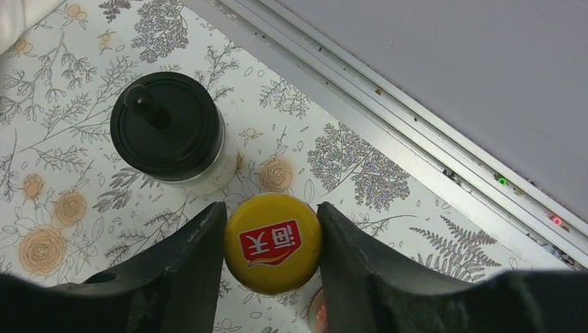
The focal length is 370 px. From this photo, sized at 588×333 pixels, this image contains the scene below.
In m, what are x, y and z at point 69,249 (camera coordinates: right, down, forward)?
(-0.187, 0.069, 0.295)

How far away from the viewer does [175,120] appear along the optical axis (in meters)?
0.203

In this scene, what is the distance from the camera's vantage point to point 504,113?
1.044 ft

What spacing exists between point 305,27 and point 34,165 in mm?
284

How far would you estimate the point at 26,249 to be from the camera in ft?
0.961

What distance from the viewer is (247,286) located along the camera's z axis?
116 mm

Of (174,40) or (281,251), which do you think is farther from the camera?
(174,40)

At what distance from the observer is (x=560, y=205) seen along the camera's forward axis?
1.225 ft

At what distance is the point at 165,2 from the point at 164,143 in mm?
202

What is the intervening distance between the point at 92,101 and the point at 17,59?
0.277ft

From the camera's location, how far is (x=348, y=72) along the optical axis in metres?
0.364

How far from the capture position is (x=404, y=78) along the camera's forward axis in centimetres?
36.5

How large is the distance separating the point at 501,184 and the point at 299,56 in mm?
233

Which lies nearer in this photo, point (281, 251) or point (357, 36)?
point (281, 251)

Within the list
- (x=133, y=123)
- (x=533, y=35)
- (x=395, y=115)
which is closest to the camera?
(x=133, y=123)

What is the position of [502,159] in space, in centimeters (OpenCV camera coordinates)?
(20.5, -0.7, 37.4)

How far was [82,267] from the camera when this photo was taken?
11.53 inches

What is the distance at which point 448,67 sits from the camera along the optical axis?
0.314 meters

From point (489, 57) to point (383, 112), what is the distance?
0.326 ft

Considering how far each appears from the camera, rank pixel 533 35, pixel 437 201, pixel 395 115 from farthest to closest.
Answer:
pixel 395 115 → pixel 437 201 → pixel 533 35

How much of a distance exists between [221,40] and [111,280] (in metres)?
0.299

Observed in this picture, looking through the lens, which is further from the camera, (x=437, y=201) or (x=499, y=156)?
(x=499, y=156)

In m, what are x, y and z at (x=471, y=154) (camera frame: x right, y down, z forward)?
(0.173, -0.012, 0.372)
